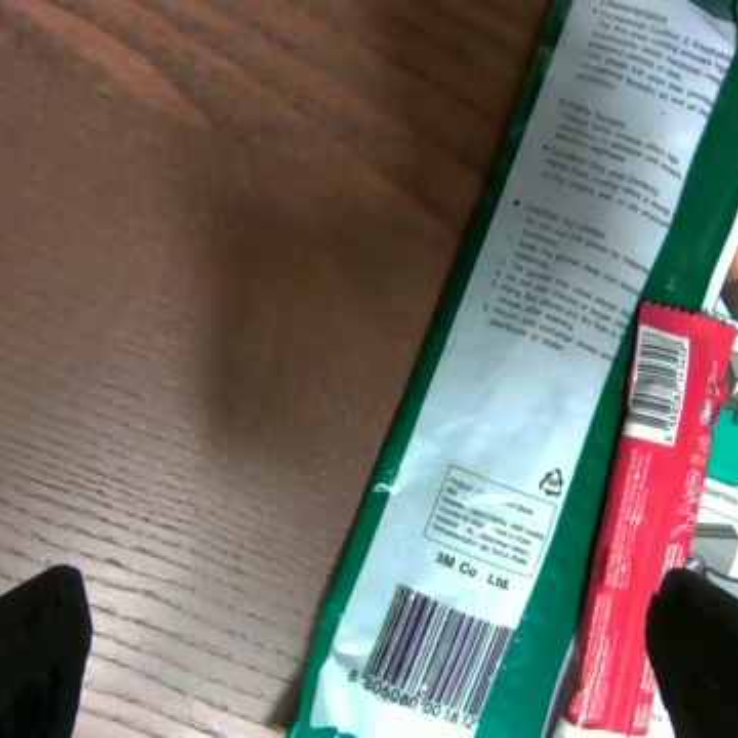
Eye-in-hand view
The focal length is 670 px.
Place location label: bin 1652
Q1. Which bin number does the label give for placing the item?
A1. 1652

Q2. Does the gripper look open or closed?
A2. Open

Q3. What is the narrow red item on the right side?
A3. A red wrapped packet

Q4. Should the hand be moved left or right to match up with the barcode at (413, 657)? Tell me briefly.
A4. Hmm, right.

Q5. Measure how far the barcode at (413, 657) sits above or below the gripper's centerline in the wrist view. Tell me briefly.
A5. Moving 86 millimetres down aligns it.

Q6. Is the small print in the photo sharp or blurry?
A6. Somewhat blurry

